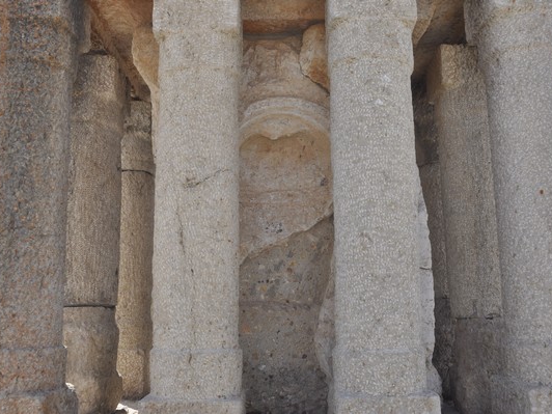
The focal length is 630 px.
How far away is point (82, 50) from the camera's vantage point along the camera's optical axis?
601 centimetres

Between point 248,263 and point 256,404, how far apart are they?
1.35 metres

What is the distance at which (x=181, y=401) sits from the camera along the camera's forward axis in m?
4.64

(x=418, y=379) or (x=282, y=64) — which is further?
(x=282, y=64)

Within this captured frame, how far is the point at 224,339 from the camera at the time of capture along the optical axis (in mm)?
4822

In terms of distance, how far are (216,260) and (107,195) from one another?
2.54 meters

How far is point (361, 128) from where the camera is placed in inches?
192

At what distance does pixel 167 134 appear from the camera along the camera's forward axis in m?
5.13

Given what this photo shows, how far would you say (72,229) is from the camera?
671 centimetres

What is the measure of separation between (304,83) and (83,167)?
8.40ft

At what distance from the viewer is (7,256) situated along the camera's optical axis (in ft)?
16.6

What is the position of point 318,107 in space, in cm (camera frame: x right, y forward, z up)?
(41, 608, 97)

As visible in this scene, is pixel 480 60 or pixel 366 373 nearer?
pixel 366 373

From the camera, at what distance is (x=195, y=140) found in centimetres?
504

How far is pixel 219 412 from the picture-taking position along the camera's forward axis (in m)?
4.62

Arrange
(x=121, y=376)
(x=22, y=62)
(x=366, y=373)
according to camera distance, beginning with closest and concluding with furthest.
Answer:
(x=366, y=373) < (x=22, y=62) < (x=121, y=376)

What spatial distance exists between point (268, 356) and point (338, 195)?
1970 millimetres

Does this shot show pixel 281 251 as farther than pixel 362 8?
Yes

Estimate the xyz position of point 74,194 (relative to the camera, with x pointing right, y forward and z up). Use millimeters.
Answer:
(-2178, 6788, 134)

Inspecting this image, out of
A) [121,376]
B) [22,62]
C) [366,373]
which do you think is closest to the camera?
[366,373]

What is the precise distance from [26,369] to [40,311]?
458 millimetres

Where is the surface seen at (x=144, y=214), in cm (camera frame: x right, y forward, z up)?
(-171, 821, -9)

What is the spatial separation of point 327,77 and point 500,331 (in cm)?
291
